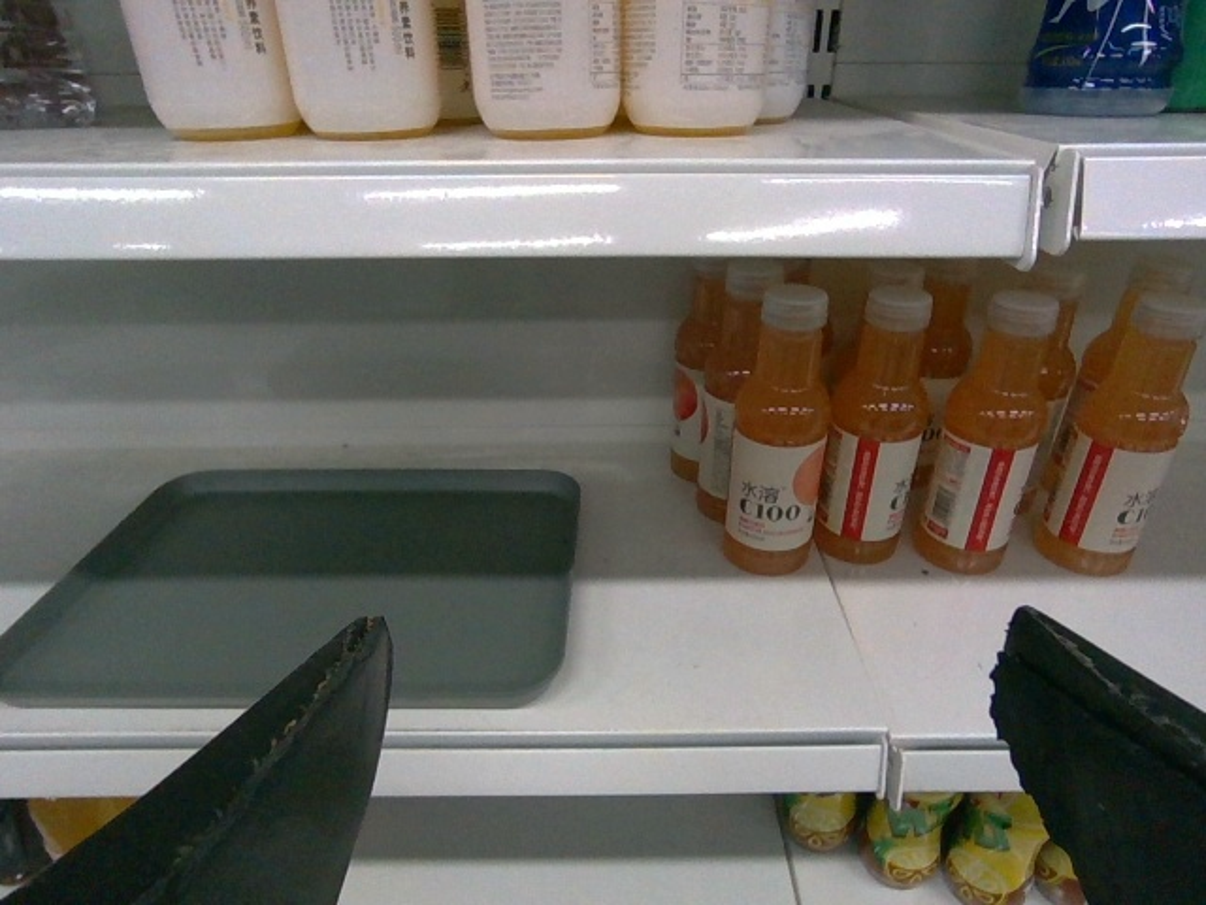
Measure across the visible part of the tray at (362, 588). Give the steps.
Real size ≈ 34.5 cm
Edge pixels: (51, 588), (570, 588)
Size in pixels = 570 - 51 = 519 px
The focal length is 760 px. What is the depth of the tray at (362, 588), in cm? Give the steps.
Distance = focal length · real size / size in pixels = 760 · 34.5 / 519 = 50.5 cm
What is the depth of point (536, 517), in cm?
59.3
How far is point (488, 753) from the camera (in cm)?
40.4
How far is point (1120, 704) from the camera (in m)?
0.080
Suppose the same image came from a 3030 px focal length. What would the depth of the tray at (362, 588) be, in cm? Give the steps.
Distance = focal length · real size / size in pixels = 3030 · 34.5 / 519 = 201.4 cm
